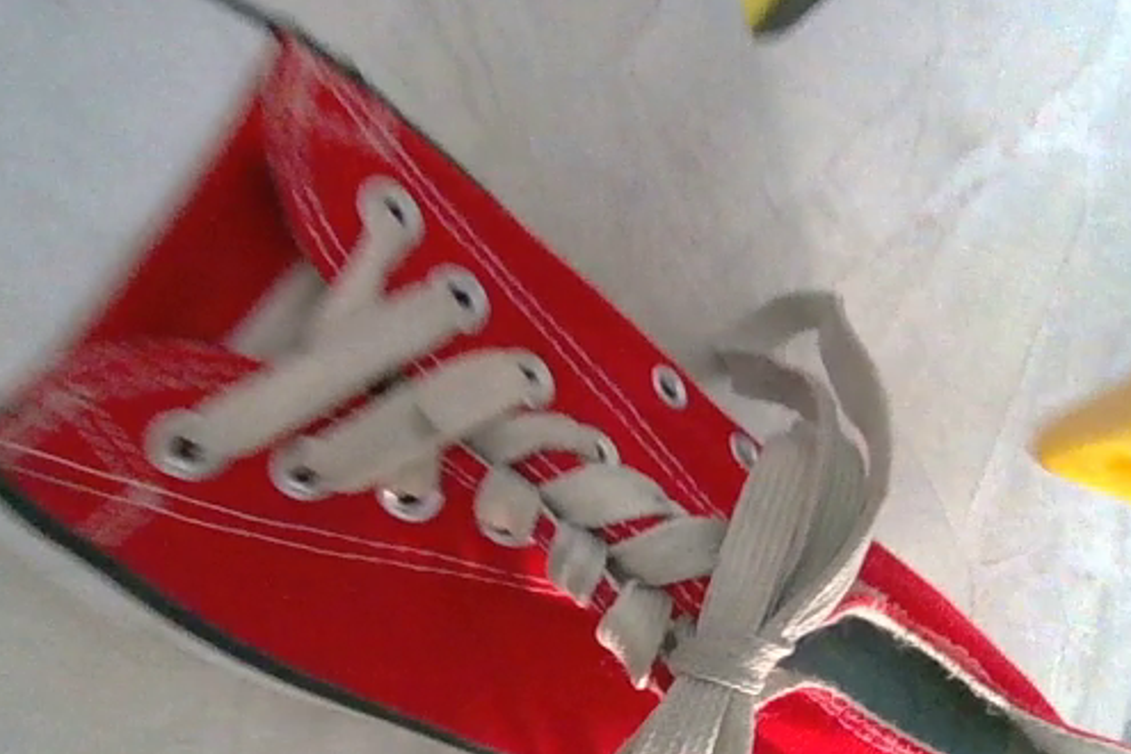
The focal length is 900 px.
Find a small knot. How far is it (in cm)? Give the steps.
Position in the image: (736, 661)
Edge pixels: (680, 643), (774, 670)
Apparent size = √((774 - 680)² + (670 - 643)²) = 98 px
Physical size ≈ 1.3 cm
Distance = focal length × physical size / apparent size = 900 × 1.3 / 98 = 11.9 cm
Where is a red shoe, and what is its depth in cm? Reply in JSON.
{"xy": [432, 494], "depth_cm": 13.7}
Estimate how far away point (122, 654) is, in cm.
15.0
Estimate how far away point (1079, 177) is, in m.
0.266
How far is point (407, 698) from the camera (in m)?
0.143
